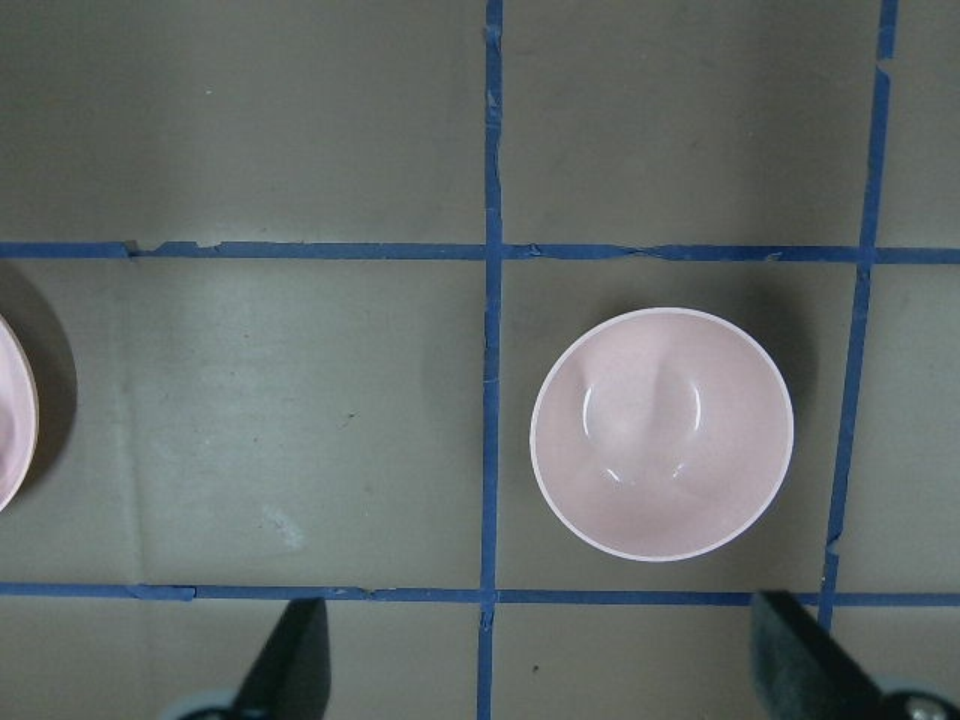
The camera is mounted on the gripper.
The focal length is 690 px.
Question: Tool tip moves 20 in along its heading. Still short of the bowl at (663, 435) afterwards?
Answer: No

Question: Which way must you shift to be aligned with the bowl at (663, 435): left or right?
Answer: Right

